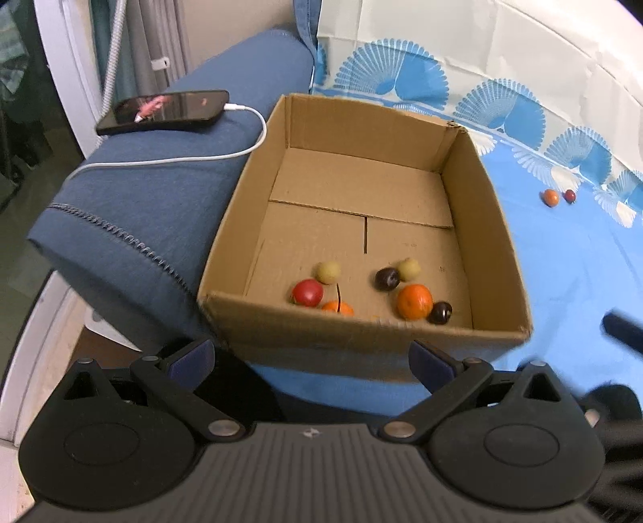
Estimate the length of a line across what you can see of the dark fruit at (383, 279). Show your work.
Real span ≈ 2.9 cm
Opposite edges: (374, 279), (400, 279)
Span in the image = 400 - 374 = 26 px
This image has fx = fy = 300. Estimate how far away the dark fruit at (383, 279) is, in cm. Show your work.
Distance = focal length × real span / span in the image = 300 × 2.9 / 26 = 33.5 cm
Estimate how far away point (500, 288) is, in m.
0.267
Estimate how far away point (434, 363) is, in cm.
10.7
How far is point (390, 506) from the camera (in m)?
0.038
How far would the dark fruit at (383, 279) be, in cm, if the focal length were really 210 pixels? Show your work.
Distance = focal length × real span / span in the image = 210 × 2.9 / 26 = 23.4 cm
